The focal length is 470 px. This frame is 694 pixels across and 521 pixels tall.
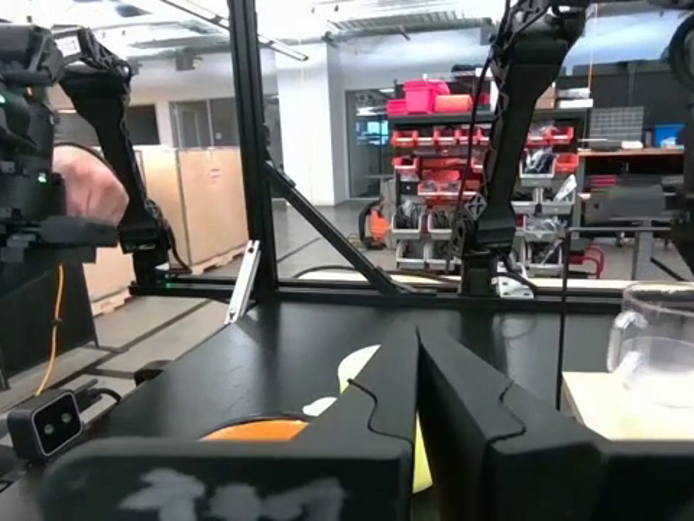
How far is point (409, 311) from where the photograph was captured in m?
0.738

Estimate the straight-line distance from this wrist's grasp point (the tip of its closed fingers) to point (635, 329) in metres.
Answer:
0.289

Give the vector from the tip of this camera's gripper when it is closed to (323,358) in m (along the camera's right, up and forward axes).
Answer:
(-0.045, -0.105, 0.486)

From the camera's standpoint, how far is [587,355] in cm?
54.8

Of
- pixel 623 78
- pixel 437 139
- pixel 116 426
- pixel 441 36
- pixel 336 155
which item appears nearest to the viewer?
pixel 116 426

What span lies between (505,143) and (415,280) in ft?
0.991

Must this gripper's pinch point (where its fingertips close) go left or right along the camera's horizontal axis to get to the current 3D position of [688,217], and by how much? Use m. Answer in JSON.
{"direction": "right", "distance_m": 0.215}

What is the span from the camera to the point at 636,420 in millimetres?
347

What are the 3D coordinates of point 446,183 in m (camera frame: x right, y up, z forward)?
(0.520, 0.405, 2.431)

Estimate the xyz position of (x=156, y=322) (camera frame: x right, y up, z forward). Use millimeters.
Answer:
(-1264, -409, 3170)

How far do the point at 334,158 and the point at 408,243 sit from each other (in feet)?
8.743

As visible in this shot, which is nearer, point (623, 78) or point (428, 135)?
point (428, 135)

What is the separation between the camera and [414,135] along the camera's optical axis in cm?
247.8

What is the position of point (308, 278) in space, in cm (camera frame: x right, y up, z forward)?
(-7.3, -3.5, 90.8)

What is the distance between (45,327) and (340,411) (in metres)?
2.989

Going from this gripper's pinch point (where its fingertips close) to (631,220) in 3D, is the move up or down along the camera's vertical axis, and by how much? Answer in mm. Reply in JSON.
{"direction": "up", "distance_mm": 46}

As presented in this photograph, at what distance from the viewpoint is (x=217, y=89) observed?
4.614 metres

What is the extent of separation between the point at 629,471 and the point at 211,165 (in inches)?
161.21

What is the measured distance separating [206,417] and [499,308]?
45.6 centimetres

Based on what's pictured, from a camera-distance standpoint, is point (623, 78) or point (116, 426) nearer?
point (116, 426)

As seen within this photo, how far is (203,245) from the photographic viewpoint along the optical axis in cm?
386.7

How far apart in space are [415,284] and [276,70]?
4737 mm

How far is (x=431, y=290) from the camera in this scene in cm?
78.5

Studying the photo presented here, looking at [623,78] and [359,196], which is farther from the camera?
[359,196]

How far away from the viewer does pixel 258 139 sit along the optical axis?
772 millimetres

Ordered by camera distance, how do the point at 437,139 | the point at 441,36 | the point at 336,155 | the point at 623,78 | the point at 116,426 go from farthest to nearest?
the point at 336,155 → the point at 441,36 → the point at 623,78 → the point at 437,139 → the point at 116,426

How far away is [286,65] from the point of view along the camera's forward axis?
493.9cm
